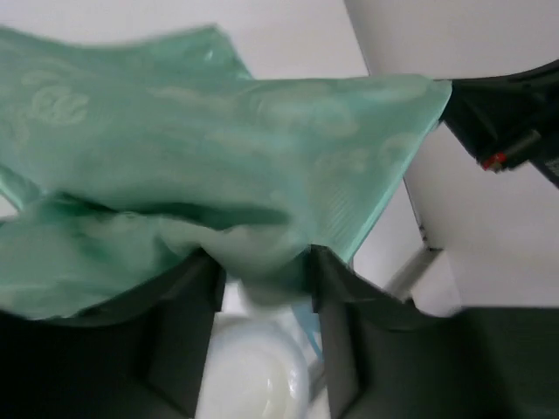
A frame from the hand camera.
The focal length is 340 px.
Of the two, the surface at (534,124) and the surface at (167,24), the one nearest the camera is the surface at (534,124).
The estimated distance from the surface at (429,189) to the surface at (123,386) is 83.4 cm.
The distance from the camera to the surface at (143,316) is 7.0 cm.
